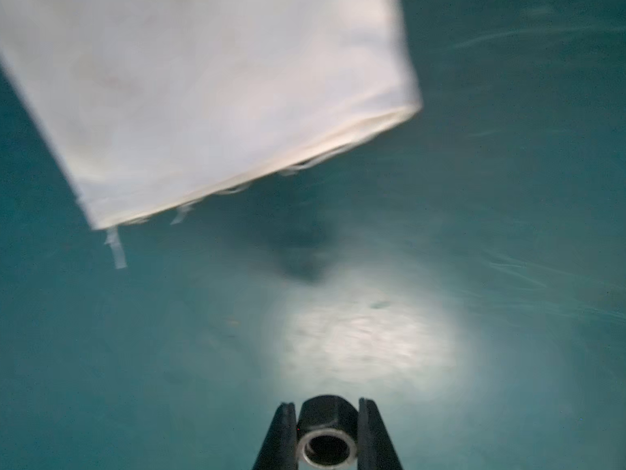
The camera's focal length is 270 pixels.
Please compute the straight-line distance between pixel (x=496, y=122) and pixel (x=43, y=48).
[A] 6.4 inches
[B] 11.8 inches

A

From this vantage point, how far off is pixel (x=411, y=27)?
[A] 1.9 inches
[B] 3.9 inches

B

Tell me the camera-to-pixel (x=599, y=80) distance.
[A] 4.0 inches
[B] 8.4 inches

A

